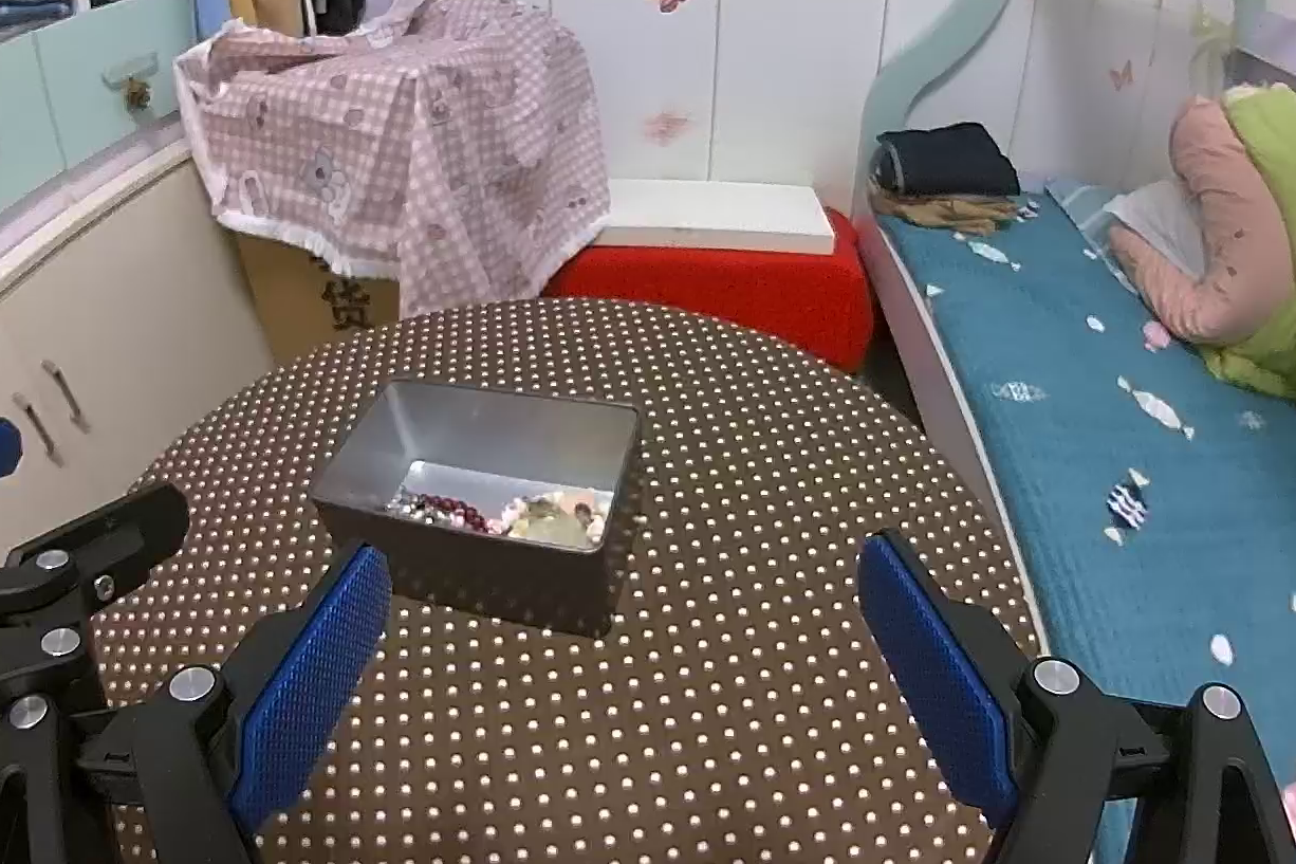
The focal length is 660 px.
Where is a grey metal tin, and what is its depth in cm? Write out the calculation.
Pixel: (352, 456)
Endpoints: (458, 611), (485, 389)
Apparent span = √((485 - 458)² + (611 - 389)²) = 224 px
Real span ≈ 11.7 cm
Distance = focal length · real span / apparent span = 660 · 11.7 / 224 = 34.5 cm
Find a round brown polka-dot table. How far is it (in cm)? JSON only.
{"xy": [630, 786], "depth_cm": 23.9}
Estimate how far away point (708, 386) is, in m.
0.454
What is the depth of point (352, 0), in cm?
126.7
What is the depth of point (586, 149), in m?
1.424
